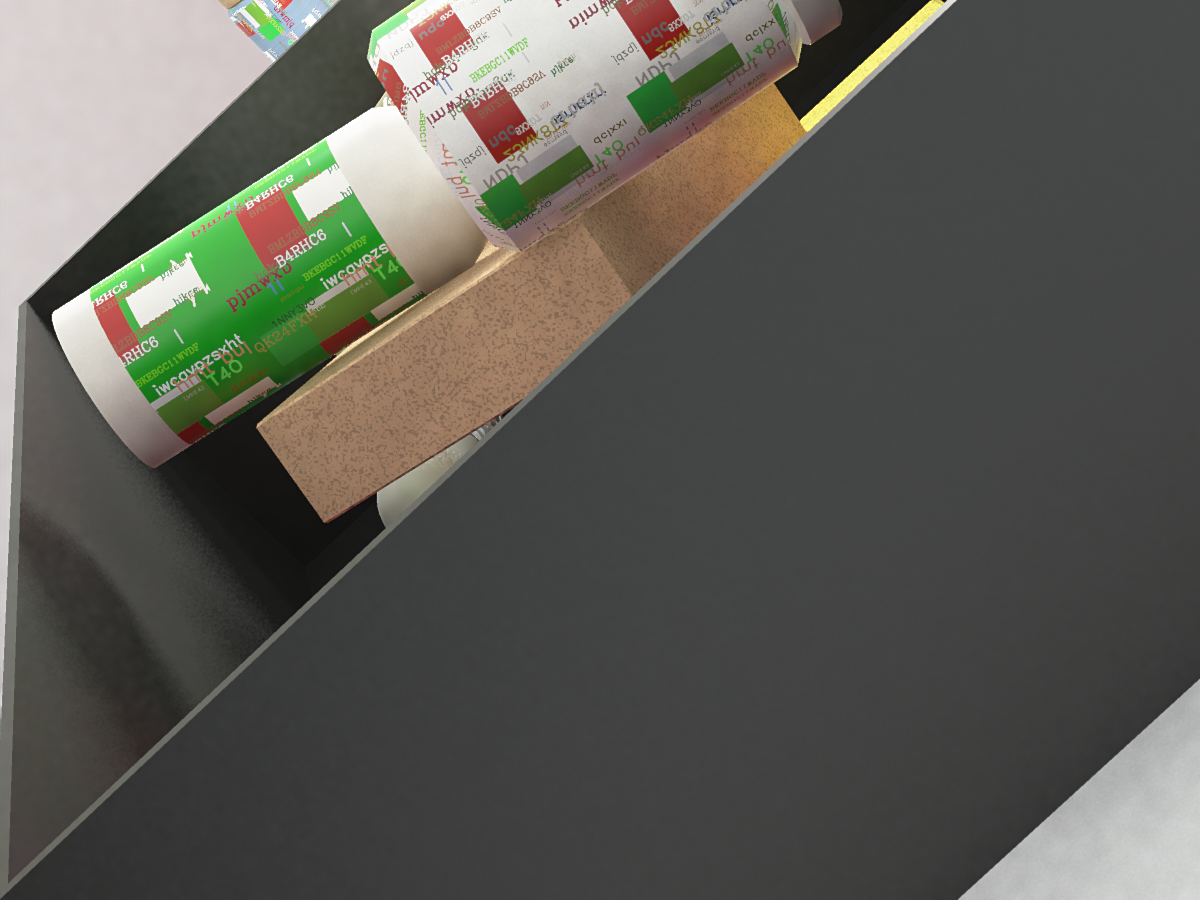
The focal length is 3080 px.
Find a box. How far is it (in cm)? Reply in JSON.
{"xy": [510, 318], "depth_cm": 96.2}
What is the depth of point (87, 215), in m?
4.397
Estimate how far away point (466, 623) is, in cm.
72.0
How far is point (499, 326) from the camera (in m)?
0.964
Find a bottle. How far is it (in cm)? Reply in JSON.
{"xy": [267, 286], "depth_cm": 100.7}
